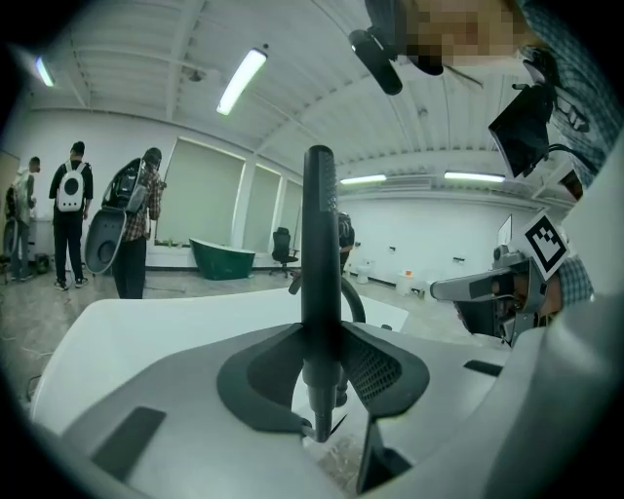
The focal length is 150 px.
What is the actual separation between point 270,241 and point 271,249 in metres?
0.206

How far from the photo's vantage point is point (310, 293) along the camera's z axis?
0.104 m

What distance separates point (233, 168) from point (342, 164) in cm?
250.5

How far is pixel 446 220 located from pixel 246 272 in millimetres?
4763

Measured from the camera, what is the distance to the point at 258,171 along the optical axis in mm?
3116

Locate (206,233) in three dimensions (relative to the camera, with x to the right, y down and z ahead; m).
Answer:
(-2.207, -0.313, 2.578)

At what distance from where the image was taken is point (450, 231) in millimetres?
2863

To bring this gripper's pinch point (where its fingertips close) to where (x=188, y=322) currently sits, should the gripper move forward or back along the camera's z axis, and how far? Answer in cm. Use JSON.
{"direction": "forward", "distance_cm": 38.7}

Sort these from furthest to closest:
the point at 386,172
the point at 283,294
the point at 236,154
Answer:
1. the point at 386,172
2. the point at 236,154
3. the point at 283,294

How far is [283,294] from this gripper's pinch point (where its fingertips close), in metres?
0.869

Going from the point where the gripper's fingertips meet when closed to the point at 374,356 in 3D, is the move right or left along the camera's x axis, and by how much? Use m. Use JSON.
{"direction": "right", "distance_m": 0.028}

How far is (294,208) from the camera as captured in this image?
13.264 feet

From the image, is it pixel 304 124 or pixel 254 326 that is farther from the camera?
pixel 304 124

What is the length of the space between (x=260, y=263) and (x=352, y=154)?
326.7 cm

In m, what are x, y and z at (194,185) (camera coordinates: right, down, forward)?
(-2.324, -1.221, 2.238)

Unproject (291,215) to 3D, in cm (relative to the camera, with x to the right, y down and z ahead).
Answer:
(-66.8, -91.8, 399.4)

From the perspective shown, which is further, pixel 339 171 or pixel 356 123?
pixel 339 171

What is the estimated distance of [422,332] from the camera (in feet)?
4.896

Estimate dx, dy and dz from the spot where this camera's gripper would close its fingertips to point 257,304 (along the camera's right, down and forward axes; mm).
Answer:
(-333, 264, 665)

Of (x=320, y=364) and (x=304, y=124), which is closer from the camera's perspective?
(x=320, y=364)

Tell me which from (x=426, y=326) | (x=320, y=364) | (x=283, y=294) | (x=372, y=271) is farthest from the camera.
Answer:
(x=372, y=271)

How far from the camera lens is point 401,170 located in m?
2.946

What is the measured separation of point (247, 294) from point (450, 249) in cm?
428.0

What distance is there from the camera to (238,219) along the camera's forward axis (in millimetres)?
2954

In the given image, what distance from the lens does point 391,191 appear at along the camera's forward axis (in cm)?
351.0

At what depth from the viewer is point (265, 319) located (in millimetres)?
782

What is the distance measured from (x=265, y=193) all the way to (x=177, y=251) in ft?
7.526
